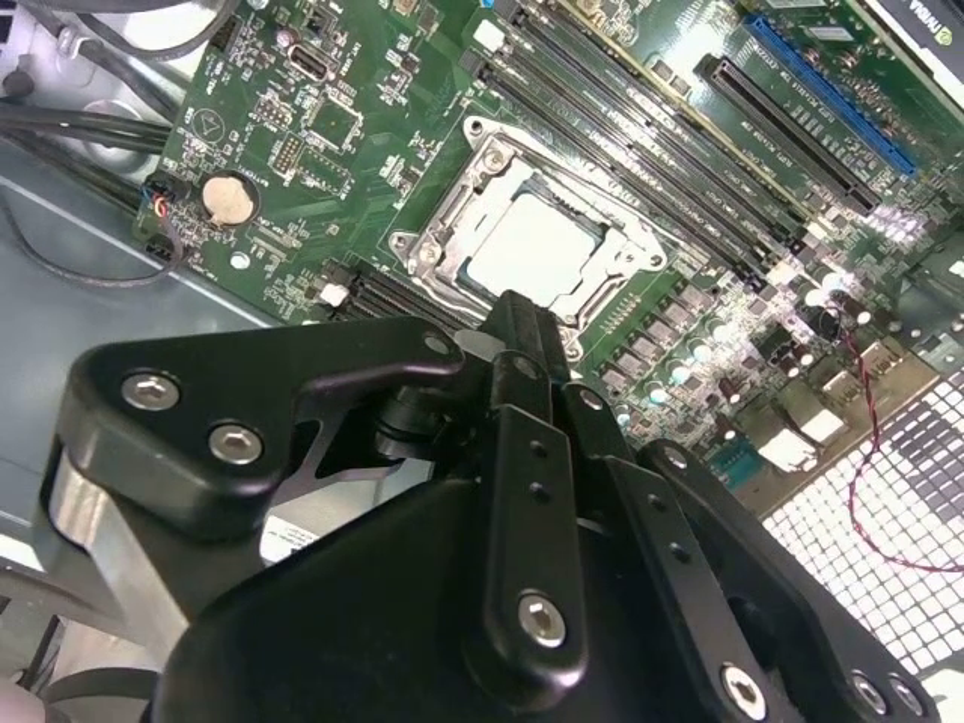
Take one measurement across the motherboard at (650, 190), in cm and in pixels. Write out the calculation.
Real size ≈ 30.2 cm
Edges: (219, 34), (901, 282)
Size in the image = √((901 - 219)² + (282 - 34)²) = 726 px
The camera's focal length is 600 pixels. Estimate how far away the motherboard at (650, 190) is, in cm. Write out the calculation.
Distance from the camera = focal length · real size / size in the image = 600 · 30.2 / 726 = 25.0 cm
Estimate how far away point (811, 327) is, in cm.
27.6
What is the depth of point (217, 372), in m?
0.079
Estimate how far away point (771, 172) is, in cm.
24.2
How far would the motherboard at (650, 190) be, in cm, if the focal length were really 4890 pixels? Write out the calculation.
Distance from the camera = focal length · real size / size in the image = 4890 · 30.2 / 726 = 203.4 cm
